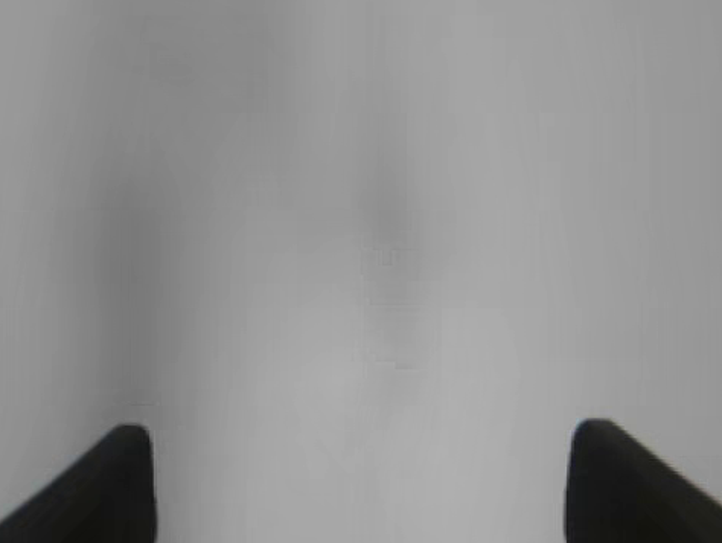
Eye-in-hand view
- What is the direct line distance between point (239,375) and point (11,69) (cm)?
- About 17.7 centimetres, straight-line.
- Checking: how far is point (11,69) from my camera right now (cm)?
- 34.6 centimetres, roughly.
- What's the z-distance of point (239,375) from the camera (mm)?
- That's 348 millimetres.
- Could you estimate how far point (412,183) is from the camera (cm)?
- Roughly 34.7 centimetres.
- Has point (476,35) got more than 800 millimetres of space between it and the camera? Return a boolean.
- false
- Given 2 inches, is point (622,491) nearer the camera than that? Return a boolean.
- false
